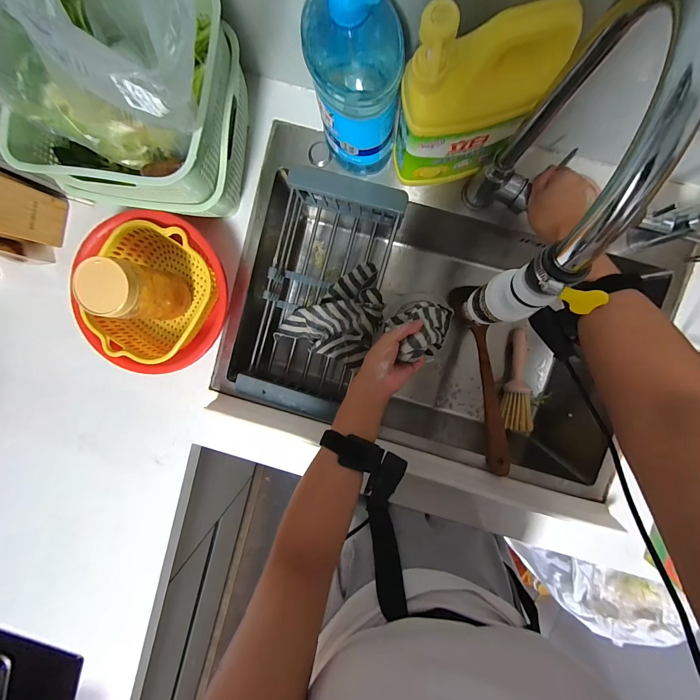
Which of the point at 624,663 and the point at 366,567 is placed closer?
the point at 366,567

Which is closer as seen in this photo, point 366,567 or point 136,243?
point 366,567

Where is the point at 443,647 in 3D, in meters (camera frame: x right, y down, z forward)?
(0.067, 0.214, 0.224)

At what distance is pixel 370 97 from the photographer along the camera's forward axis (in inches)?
13.74

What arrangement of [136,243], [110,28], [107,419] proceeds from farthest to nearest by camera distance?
1. [107,419]
2. [136,243]
3. [110,28]

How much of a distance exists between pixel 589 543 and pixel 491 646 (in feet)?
1.90

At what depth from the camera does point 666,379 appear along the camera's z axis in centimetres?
26.0

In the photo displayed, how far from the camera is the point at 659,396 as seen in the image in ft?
0.85

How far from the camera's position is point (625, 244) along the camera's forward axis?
477 millimetres

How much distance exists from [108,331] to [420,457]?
0.52 m

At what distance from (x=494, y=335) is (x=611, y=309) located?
40.9 centimetres

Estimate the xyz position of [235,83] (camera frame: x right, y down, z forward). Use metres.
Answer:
(-0.146, -0.340, 0.397)

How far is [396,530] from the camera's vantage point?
0.44 m

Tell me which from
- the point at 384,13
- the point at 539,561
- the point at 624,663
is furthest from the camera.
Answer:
the point at 624,663

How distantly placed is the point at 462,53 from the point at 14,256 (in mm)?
642

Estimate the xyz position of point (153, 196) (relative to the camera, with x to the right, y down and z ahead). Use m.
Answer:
(-0.233, -0.182, 0.369)

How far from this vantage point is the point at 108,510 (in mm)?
596

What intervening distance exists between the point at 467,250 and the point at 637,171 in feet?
2.09

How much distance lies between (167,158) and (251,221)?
0.449 ft

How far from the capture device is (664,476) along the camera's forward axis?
23.3 centimetres

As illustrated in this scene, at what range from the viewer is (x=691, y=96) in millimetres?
143

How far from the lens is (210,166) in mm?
373

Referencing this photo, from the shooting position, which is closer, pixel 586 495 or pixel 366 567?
pixel 366 567
